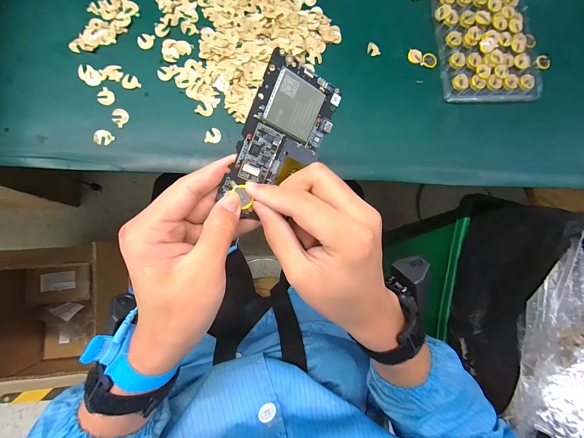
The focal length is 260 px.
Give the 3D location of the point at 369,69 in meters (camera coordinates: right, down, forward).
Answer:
(0.103, -0.197, 0.347)

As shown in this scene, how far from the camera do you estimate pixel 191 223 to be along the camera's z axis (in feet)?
0.671

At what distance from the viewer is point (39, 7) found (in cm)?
30.7

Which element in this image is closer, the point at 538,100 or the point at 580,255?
the point at 538,100

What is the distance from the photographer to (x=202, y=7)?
1.079 feet

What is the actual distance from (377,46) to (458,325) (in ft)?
1.493

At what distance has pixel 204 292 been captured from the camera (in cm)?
18.0

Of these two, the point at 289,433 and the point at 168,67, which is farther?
the point at 168,67

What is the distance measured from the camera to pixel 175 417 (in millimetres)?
292

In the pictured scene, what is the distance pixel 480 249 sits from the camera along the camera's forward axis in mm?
460

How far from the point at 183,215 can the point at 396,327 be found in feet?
0.654

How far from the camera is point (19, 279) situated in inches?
29.68

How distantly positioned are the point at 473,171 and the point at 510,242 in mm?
137

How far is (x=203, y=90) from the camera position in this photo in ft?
1.038

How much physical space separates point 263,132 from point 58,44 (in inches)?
11.91

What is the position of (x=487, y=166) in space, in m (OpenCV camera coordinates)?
(0.275, -0.074, 0.370)

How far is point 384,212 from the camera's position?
101.0 cm

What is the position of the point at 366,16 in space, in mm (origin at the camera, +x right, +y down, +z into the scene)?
(101, -275, 357)

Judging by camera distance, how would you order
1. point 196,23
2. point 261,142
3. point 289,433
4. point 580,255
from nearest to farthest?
point 261,142
point 289,433
point 196,23
point 580,255

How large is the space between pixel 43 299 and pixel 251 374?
0.851 metres

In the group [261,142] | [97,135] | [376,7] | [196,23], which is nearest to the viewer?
[261,142]

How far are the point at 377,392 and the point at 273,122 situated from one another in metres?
0.310
